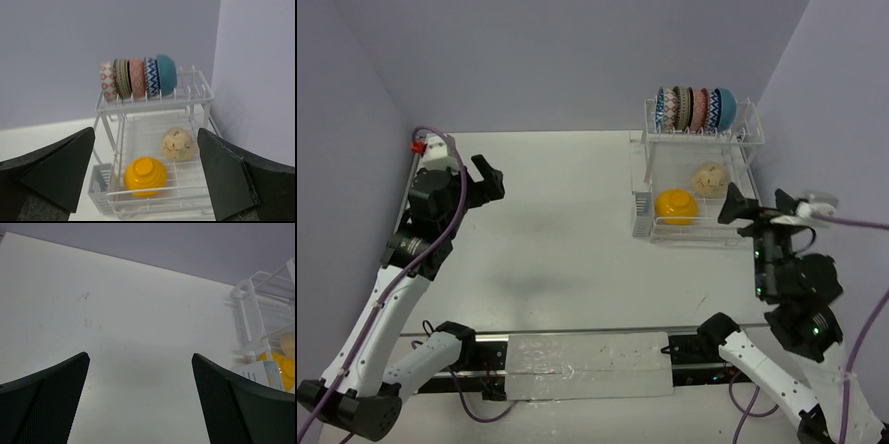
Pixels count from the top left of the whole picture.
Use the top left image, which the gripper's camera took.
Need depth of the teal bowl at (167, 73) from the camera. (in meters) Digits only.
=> 0.449
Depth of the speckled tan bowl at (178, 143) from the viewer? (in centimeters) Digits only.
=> 54.6
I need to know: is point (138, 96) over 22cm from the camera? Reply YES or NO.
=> YES
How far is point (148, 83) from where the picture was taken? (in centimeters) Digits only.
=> 45.0
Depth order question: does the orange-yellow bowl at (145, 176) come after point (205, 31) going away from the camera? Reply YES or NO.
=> NO
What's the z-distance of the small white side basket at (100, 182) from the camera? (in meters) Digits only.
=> 0.496
